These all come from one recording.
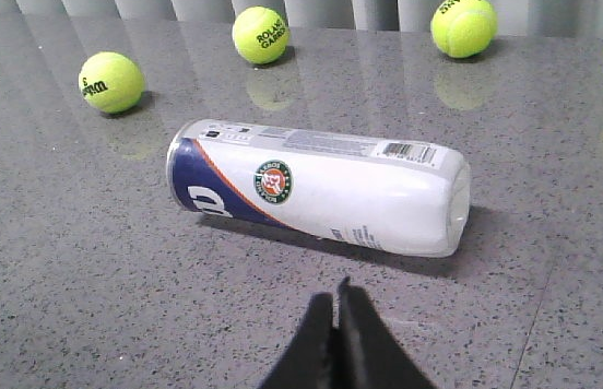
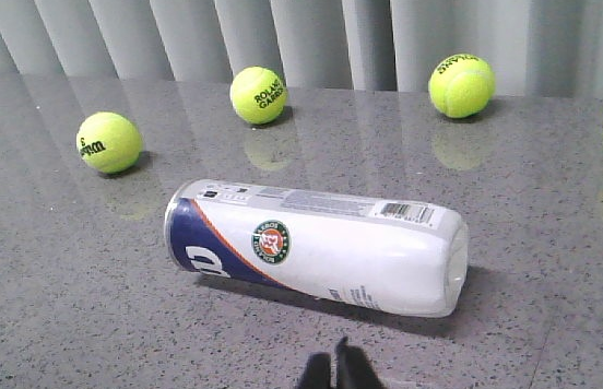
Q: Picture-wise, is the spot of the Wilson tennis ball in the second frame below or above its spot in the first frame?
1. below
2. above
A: 1
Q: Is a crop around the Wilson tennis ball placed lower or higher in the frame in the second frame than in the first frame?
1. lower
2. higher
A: 1
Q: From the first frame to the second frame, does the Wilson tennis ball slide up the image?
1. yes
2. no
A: 2
